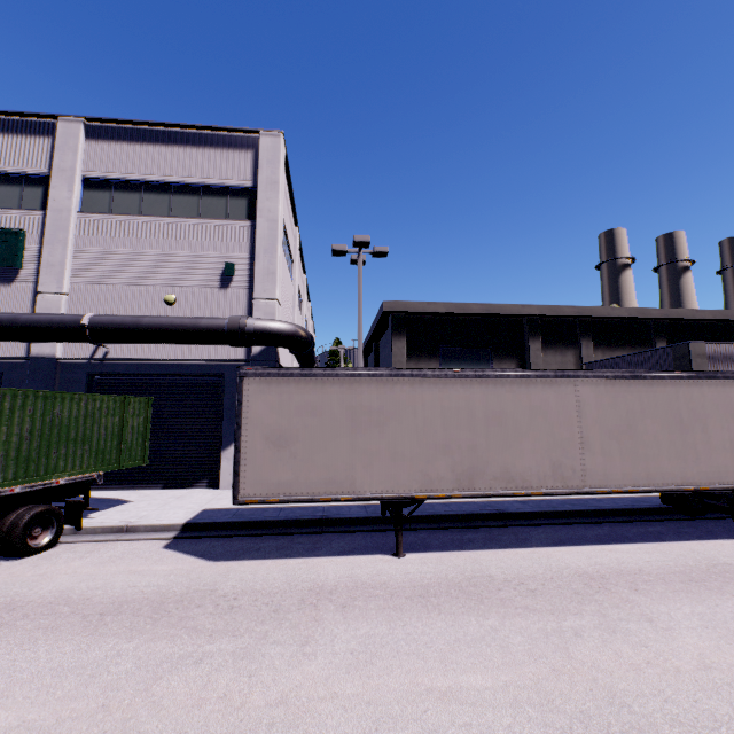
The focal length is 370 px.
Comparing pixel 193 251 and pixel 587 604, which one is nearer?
pixel 587 604

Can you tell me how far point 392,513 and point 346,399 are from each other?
308 centimetres

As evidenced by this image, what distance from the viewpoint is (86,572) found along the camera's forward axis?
23.4 feet

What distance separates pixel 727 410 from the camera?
893cm

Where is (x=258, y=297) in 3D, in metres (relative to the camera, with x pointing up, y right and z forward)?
(2.80, -4.37, 14.81)

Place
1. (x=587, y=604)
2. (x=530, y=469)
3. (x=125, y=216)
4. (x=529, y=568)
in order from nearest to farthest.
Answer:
(x=587, y=604)
(x=529, y=568)
(x=530, y=469)
(x=125, y=216)

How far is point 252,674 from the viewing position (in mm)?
4289

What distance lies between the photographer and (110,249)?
48.1ft

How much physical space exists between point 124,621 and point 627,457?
33.6 ft

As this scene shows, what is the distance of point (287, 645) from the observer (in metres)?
4.84

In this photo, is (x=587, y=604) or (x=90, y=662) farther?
(x=587, y=604)

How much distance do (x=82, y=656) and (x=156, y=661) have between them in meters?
1.00

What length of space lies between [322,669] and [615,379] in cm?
843

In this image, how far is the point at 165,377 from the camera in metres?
14.6

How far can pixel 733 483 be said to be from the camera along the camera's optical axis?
869 centimetres

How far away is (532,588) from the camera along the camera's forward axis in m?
6.39

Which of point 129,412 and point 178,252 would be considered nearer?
point 129,412

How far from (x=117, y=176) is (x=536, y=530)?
19.8 m

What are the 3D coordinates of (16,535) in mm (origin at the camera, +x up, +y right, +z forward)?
(-3536, -7373, 7723)

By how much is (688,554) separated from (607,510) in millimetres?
2774

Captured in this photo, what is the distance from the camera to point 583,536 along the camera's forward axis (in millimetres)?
9164

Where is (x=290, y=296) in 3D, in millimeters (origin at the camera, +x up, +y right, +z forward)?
(4186, -4526, 21781)

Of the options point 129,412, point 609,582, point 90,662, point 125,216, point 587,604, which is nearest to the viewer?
point 90,662
